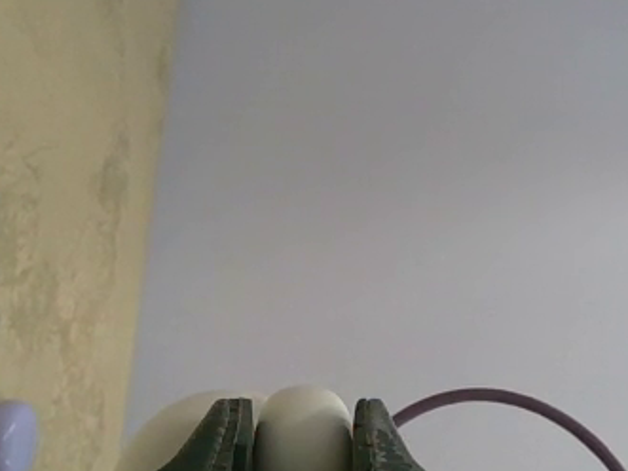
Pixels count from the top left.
### How far does the lilac pebble-shaped case at 6,445 lie from the point of view of this shot? No need to be exact. Say it as you would aloud.
forty centimetres

### Tell me the distance from the viewpoint to the point at 6,25. No need to be exact. Say it as you would aloud.
forty centimetres

### From the camera's viewpoint, is the point at 147,187 closer in than the point at 114,29?
no

